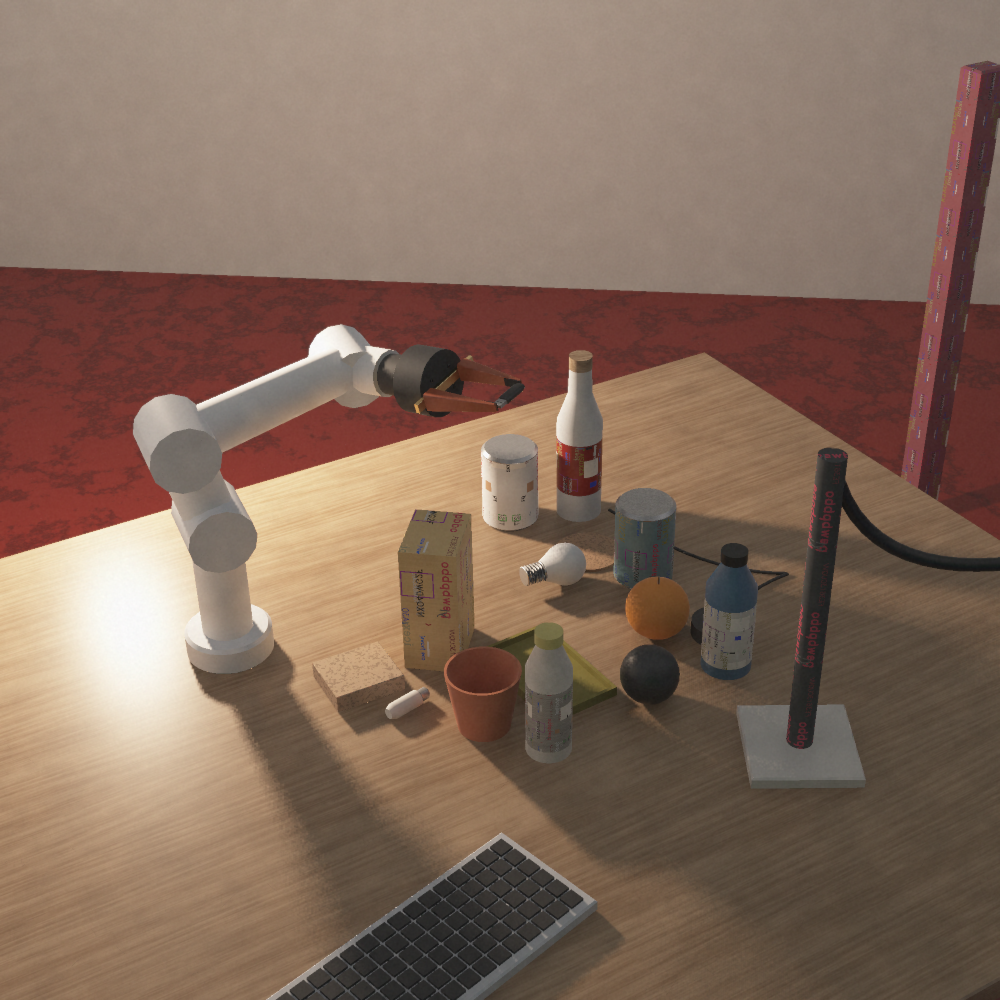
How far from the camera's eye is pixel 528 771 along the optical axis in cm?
161.0

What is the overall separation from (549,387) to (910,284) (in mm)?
1067

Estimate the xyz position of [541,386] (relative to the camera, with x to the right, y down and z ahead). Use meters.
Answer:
(0.100, -0.272, 3.649)

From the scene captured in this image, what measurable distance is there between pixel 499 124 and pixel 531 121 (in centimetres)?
8.3

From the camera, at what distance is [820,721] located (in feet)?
5.41

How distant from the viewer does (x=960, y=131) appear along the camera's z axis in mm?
2688

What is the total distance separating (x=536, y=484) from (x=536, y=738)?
0.47 metres

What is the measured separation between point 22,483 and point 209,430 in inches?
72.49

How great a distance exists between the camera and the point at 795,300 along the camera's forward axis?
4040mm

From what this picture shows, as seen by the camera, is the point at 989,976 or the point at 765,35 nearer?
the point at 989,976

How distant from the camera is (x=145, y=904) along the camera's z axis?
4.789 feet

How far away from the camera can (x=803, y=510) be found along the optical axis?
203.4cm

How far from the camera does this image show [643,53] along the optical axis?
376.8cm

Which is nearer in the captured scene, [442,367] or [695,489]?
[442,367]

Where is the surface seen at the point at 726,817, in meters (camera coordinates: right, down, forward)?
(0.230, 0.323, 1.547)

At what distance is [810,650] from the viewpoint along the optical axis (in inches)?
60.68

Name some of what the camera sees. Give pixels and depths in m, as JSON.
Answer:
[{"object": "keyboard", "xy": [454, 933], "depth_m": 1.405}, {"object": "bottle", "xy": [729, 616], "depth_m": 1.686}]

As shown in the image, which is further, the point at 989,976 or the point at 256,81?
the point at 256,81
